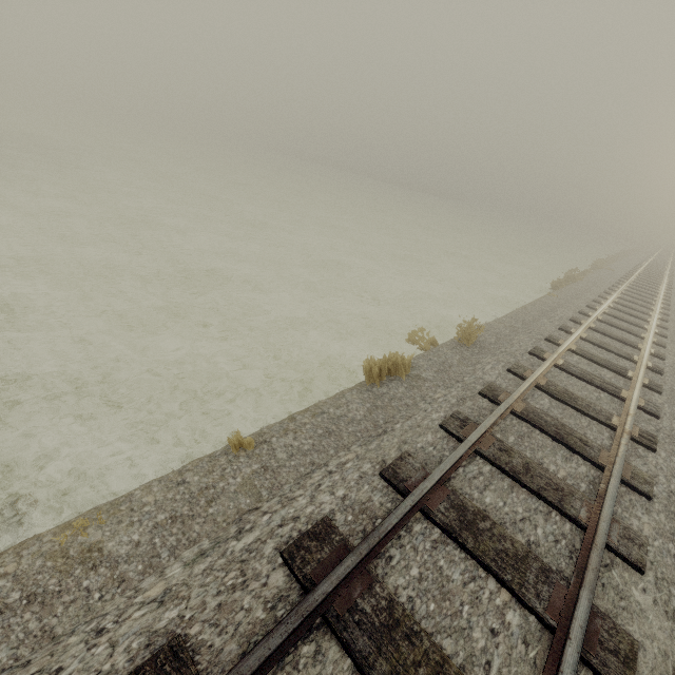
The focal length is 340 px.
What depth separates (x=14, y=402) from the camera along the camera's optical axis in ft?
17.0

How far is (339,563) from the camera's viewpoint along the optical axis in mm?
2756

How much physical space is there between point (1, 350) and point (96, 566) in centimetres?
549

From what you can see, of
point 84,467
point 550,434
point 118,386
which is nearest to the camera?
point 84,467

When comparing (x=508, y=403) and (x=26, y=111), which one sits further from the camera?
(x=26, y=111)

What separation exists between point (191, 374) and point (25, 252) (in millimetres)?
6965

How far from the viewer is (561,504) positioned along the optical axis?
4.03m

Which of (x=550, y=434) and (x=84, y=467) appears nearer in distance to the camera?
(x=84, y=467)

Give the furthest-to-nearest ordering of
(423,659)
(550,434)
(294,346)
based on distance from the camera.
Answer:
(294,346)
(550,434)
(423,659)

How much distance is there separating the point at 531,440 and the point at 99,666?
531cm

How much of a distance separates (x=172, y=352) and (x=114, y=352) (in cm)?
103

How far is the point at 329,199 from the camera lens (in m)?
30.1

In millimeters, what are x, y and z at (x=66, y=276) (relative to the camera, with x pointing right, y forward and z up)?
(-6989, 8719, 1567)

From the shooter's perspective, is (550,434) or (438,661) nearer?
(438,661)

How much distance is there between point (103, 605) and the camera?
2506mm

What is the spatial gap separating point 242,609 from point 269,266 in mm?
11418

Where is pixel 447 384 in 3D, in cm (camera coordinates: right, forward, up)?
(199, 609, -85)

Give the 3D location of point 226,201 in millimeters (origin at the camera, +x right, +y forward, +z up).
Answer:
(-6594, 20000, 8031)

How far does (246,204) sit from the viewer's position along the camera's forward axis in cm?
2081

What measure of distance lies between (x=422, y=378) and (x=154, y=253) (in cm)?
997

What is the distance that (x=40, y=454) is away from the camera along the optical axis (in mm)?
4586

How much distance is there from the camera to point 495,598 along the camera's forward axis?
9.88 feet
